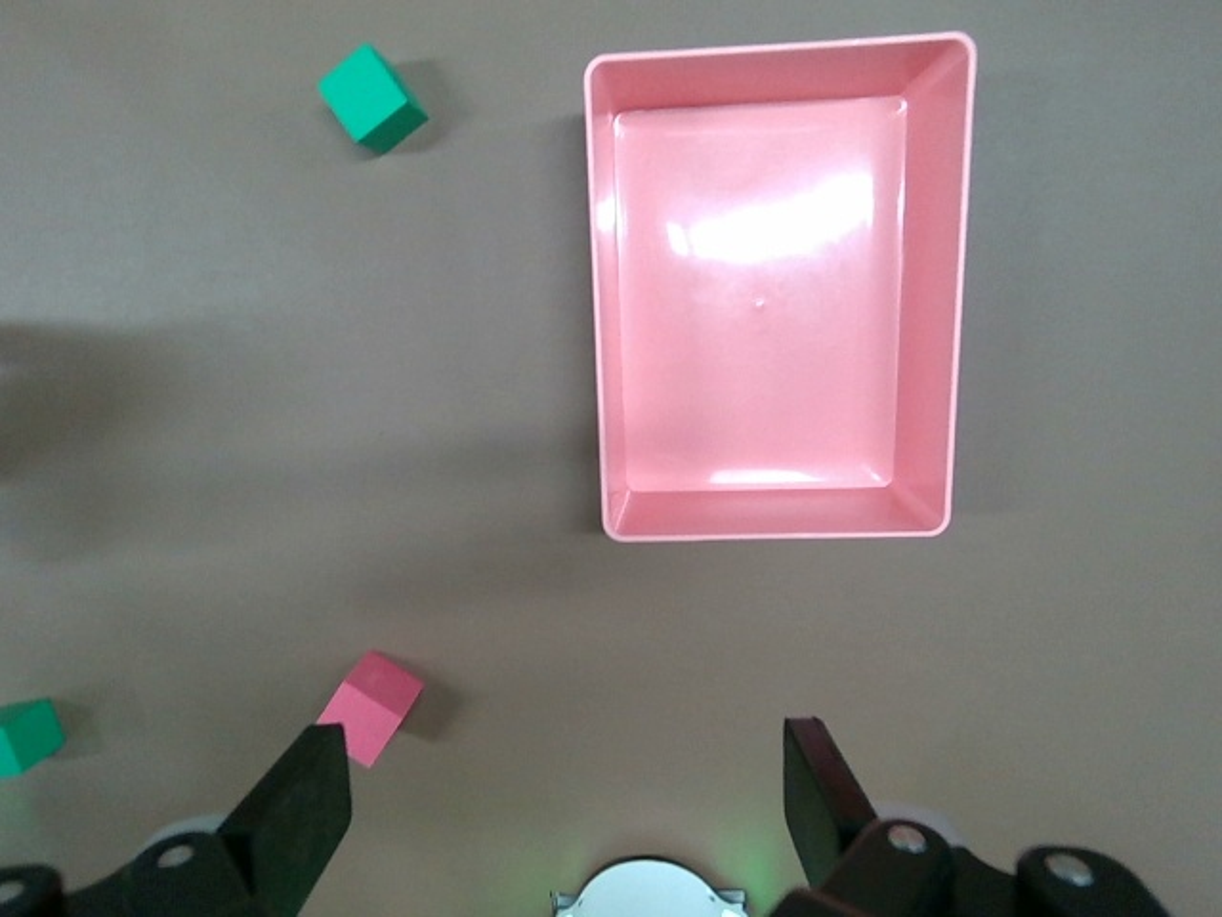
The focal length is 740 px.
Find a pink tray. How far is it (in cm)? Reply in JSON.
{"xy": [778, 190], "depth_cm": 56.1}
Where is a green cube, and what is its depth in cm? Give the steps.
Location: (363, 90)
Edge pixels: (343, 124), (398, 79)
Apparent size = sqrt((398 - 343)**2 + (124 - 79)**2) = 71 px
True size ~ 5.1 cm
Distance from the camera = focal length * true size / apparent size = 740 * 5.1 / 71 = 53.2 cm
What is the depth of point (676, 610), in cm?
64.6
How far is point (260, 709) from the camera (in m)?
0.702
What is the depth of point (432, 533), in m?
0.647
